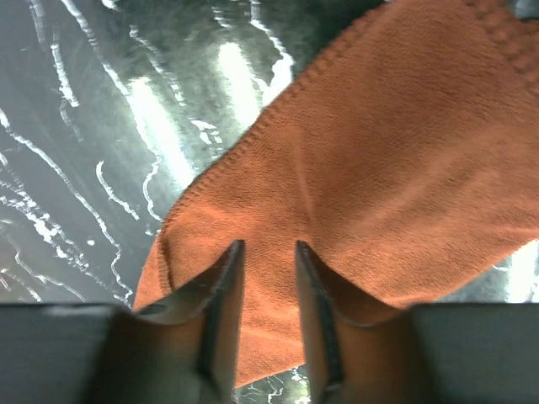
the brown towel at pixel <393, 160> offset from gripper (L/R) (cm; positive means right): +4.8
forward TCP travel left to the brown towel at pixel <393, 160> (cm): 1.3
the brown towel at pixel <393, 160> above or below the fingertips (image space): above
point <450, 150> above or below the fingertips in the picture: above
